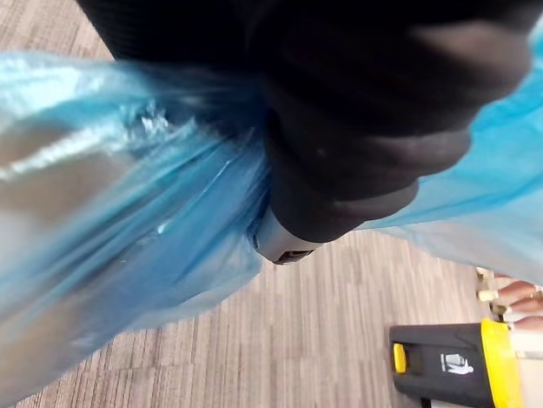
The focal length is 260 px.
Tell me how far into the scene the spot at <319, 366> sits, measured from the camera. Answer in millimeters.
About 944 millimeters.
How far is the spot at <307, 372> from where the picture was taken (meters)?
About 0.901 meters.
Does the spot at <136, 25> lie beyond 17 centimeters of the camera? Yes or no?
No.
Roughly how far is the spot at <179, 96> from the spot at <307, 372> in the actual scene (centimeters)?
About 104.0 centimeters.
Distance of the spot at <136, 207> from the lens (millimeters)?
About 96 millimeters.
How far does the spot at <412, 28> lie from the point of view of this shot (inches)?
About 1.6 inches.
